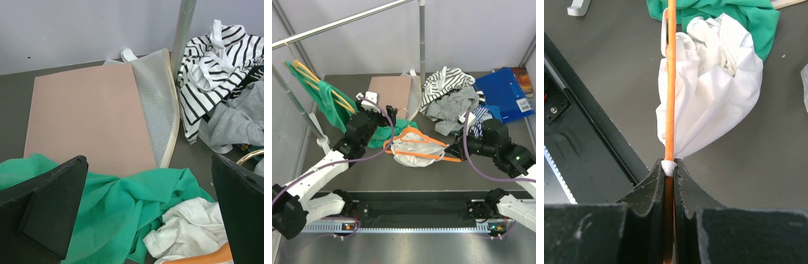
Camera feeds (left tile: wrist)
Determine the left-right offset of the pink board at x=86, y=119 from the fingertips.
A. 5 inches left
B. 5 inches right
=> A
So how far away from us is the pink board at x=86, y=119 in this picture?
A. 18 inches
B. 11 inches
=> A
